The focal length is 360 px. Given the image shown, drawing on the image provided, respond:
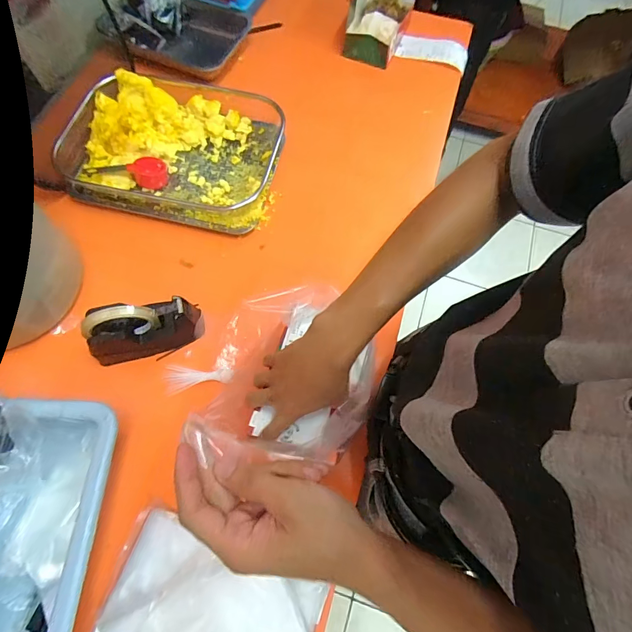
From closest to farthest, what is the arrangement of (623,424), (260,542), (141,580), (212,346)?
(623,424), (260,542), (141,580), (212,346)

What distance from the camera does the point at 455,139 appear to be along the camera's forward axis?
1.700 metres

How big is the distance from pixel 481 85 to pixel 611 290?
1938 mm

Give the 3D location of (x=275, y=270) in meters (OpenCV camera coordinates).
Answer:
(-0.074, -0.083, 0.659)

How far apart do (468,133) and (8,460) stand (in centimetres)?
196.3

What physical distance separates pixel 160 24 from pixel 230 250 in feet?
1.949

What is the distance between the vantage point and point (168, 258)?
0.621 m

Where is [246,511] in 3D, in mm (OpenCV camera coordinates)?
(-47, 133, 246)

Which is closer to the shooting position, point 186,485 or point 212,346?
point 186,485

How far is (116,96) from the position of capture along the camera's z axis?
68.1 cm

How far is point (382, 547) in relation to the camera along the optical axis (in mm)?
240

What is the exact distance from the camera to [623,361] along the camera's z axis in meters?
0.152

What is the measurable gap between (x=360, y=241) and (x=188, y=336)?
1.295 feet

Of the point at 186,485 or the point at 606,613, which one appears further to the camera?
the point at 186,485

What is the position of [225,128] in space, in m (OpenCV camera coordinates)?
(-0.175, -0.361, 0.697)

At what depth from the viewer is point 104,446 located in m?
0.429

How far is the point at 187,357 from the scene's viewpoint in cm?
54.9

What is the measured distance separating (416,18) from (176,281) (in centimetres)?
79.8

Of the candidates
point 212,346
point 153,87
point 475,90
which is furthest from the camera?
point 475,90

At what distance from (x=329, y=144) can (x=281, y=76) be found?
7.92 inches

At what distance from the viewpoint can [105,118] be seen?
0.656 m

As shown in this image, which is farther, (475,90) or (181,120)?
(475,90)

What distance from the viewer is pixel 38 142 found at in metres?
0.768
